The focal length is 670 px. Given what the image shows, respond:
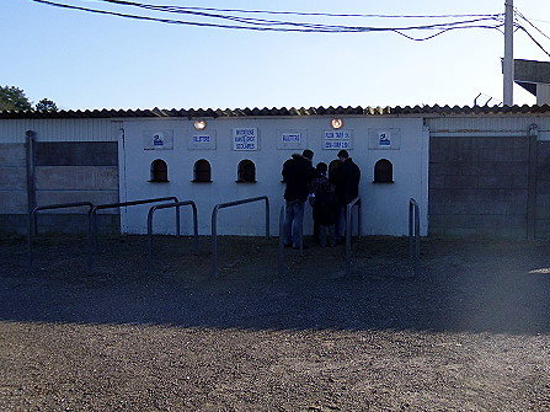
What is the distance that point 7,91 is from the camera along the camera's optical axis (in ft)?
187

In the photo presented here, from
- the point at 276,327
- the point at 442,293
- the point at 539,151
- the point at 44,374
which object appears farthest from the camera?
the point at 539,151

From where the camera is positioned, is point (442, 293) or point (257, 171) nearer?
point (442, 293)

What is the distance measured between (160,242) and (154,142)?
2310 mm

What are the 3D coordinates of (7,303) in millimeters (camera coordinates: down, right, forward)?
(1147, -3145, 8000)

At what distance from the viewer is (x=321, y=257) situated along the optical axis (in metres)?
11.1

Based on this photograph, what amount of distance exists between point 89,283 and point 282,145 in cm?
554

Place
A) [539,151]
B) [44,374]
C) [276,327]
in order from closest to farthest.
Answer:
[44,374], [276,327], [539,151]

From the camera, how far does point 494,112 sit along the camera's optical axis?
41.1ft

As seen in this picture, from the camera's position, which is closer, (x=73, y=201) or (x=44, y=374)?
(x=44, y=374)

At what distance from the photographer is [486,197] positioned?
12.8m

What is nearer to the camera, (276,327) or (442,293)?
(276,327)

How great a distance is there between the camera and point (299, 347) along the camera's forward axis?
5893mm

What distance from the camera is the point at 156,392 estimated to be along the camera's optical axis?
15.6 feet

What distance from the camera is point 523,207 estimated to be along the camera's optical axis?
12704 mm

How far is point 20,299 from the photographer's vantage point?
26.9 ft

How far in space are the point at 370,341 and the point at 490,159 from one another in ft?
25.4

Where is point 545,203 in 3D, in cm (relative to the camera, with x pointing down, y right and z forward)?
(-5, 511, 1262)

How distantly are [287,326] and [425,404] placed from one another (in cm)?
240

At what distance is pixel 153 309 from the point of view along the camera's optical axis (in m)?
7.59

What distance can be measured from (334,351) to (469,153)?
8068mm

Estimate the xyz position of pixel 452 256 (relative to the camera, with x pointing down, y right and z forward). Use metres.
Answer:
(0.83, 2.91, 10.98)

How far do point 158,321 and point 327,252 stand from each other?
5108 millimetres
